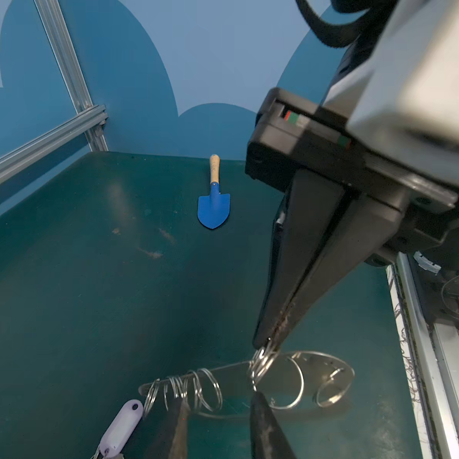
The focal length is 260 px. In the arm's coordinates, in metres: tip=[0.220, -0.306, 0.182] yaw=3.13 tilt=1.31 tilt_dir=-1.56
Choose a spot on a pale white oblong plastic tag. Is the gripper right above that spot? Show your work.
Pale white oblong plastic tag: at (125, 422)
Spot straight below the gripper: below the image
Error right in the image ≈ -0.099 m
Error up in the image ≈ 0.054 m
Image right, in the arm's axes = (cos(yaw), sin(yaw)) = (cos(3.13), sin(3.13)) = (-1.000, 0.012)
Image up, in the arm's axes = (-sin(yaw), cos(yaw)) = (-0.012, -1.000)
Move = error right × image right + error up × image up = -0.099 × (-1.000, 0.012) + 0.054 × (-0.012, -1.000) = (0.098, -0.055) m
New position = tip + move = (0.220, -0.306) + (0.098, -0.055) = (0.318, -0.361) m
Length of the move = √(0.098² + (-0.055)²) = 0.112 m
Lined up (within 0.02 m)? 0.112 ≥ 0.02, so no
